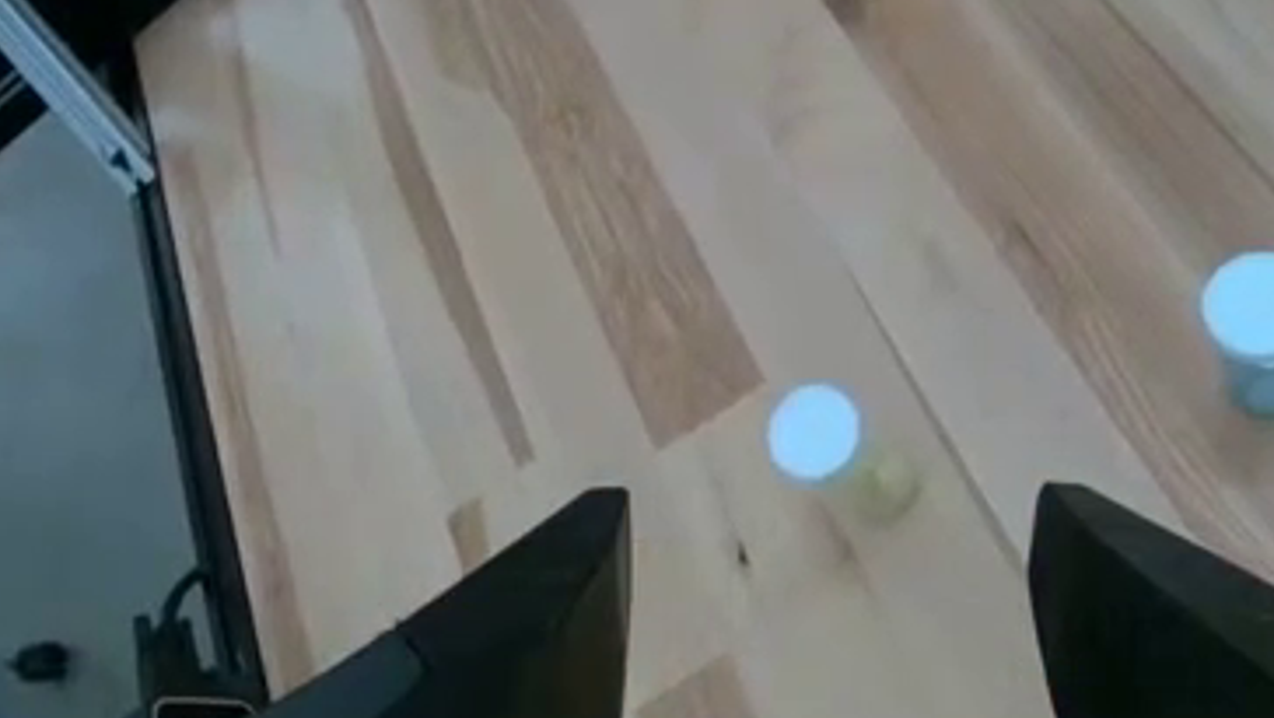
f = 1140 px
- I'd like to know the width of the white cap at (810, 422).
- Approximately 1.0 in.
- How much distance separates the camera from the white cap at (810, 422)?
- 12.2 in.
